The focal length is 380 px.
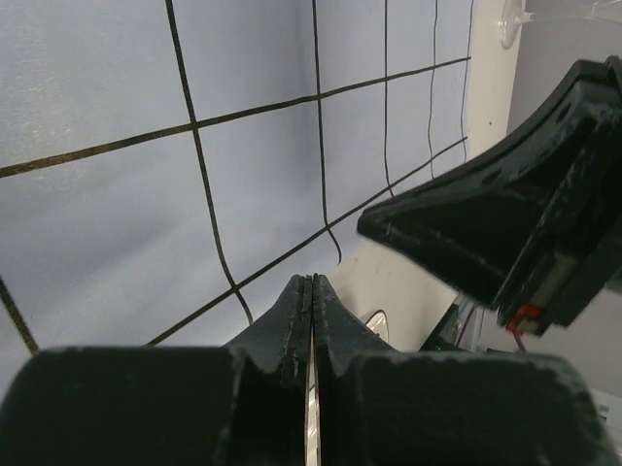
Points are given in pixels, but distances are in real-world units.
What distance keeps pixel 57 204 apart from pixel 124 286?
0.135 feet

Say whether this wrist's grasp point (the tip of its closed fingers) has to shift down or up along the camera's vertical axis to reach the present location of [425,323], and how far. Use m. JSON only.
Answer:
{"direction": "down", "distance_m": 0.092}

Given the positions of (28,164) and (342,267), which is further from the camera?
(342,267)

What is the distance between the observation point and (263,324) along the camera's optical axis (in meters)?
0.092

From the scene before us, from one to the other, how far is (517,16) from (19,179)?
0.568 meters

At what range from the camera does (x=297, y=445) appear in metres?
0.067

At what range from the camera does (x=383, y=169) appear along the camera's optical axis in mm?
298

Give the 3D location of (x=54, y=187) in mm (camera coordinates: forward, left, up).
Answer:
(124, 85, 16)

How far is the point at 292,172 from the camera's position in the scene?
21.4 centimetres

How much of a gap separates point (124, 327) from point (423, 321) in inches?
15.36

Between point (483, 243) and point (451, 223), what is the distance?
0.053ft

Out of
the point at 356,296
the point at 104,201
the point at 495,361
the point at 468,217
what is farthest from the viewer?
the point at 356,296

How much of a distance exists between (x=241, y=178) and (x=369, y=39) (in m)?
0.135

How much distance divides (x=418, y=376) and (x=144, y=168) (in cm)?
14.2

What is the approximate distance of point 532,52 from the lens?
1.800ft

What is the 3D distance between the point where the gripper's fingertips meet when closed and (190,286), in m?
0.062

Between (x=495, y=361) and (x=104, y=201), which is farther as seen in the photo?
(x=104, y=201)

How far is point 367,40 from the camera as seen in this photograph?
24.2cm

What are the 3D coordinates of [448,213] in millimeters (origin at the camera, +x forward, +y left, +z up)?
(171, -62, 11)

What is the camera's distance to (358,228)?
0.210 m

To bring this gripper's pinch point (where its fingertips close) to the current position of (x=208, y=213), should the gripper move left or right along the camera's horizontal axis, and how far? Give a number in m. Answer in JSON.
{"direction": "left", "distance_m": 0.047}

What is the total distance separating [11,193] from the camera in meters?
0.115

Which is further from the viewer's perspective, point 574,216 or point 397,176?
point 397,176

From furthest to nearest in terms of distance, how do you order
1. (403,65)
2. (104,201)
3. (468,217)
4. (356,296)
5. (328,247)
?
(356,296)
(403,65)
(328,247)
(468,217)
(104,201)

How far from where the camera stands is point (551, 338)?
27.70 inches

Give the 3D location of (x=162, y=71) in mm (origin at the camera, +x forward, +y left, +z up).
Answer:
(143, 56, 63)

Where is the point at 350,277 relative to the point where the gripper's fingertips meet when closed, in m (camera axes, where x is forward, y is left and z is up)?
(0.151, -0.031, -0.014)
